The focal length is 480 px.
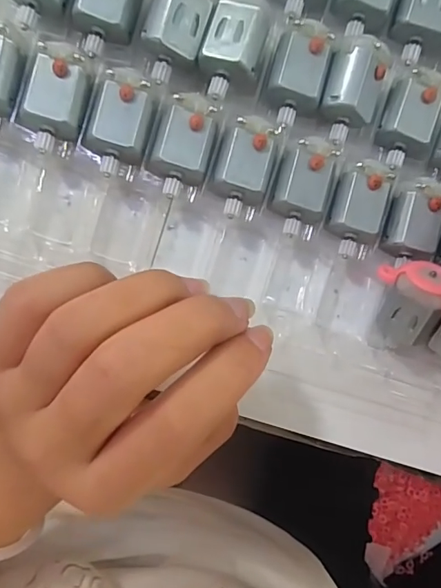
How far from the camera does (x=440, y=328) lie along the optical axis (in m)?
0.178

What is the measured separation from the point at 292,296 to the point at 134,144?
0.079 meters

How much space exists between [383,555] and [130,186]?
44.55 inches

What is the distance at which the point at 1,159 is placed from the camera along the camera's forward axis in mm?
173

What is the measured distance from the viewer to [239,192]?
6.77 inches

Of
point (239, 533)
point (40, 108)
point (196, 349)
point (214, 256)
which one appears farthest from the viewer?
point (239, 533)

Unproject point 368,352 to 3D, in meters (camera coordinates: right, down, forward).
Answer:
(0.060, 0.024, 0.191)

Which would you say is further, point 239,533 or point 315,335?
point 239,533

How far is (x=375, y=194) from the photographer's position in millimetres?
173

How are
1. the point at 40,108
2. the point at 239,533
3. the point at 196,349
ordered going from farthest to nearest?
the point at 239,533 > the point at 40,108 > the point at 196,349

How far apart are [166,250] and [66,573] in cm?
18.3

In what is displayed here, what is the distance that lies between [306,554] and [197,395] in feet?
0.924

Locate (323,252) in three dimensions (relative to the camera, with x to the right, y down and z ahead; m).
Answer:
(0.040, -0.016, 0.187)

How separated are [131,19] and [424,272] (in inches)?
5.14

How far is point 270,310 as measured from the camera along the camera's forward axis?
0.186m

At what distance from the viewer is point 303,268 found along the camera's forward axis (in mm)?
186

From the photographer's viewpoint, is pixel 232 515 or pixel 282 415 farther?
pixel 232 515

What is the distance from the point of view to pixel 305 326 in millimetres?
188

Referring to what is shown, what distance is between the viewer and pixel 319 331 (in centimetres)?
18.9

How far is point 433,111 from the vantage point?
0.174 metres

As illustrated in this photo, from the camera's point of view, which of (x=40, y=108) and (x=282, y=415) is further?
(x=282, y=415)

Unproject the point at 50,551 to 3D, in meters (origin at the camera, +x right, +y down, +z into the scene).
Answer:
(-0.100, 0.152, 0.274)
